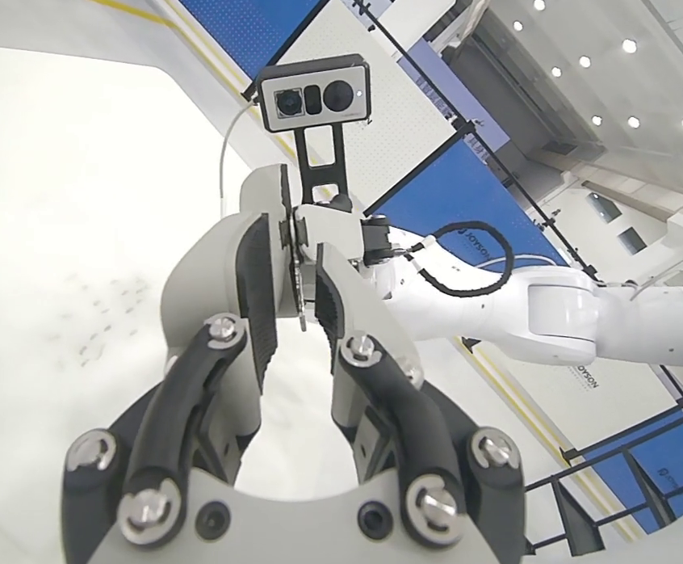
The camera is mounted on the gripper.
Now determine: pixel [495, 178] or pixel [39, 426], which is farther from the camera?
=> Pixel [495, 178].
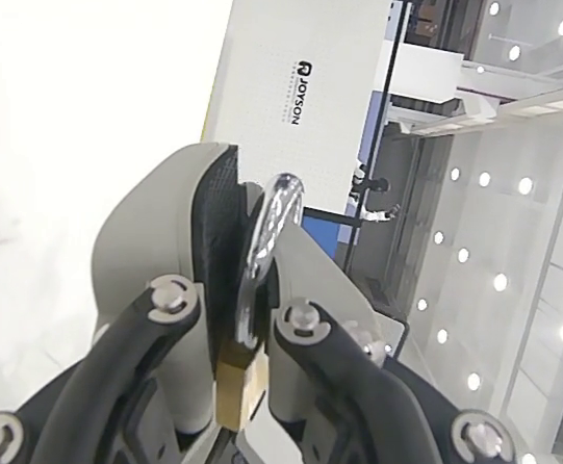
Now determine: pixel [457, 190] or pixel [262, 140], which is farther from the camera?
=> Pixel [457, 190].
